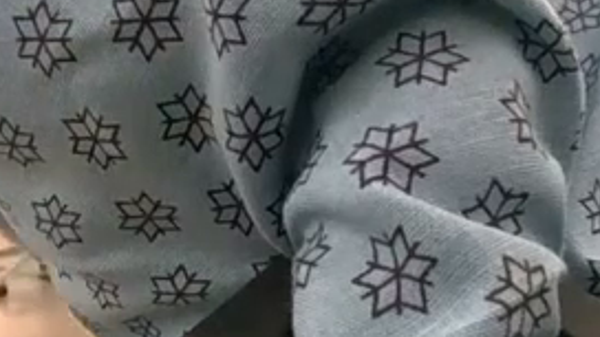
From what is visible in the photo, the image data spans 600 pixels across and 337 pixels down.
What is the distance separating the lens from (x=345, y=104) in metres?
0.086

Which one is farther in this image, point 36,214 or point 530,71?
point 36,214

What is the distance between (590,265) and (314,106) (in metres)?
0.045

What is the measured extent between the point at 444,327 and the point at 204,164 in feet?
0.145

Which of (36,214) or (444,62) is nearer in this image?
(444,62)

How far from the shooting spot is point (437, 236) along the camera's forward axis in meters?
0.075

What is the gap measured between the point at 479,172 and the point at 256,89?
0.029 metres

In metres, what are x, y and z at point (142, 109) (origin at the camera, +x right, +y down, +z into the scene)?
(-0.022, -0.008, 0.100)

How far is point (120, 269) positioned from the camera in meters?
0.111

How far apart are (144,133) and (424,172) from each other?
42mm

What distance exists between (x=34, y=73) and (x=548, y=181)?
72 mm

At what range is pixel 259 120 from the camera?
8.9 centimetres

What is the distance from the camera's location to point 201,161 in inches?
4.00

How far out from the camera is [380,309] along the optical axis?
7.4 centimetres

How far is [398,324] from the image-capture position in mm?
73

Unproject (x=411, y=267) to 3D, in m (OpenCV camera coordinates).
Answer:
(0.012, 0.010, 0.075)

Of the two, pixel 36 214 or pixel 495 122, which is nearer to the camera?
pixel 495 122

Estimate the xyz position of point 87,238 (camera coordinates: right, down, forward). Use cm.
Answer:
(-3.2, 1.1, 11.2)

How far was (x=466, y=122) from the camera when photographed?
8.1 cm

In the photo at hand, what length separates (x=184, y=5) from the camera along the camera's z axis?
0.093 m
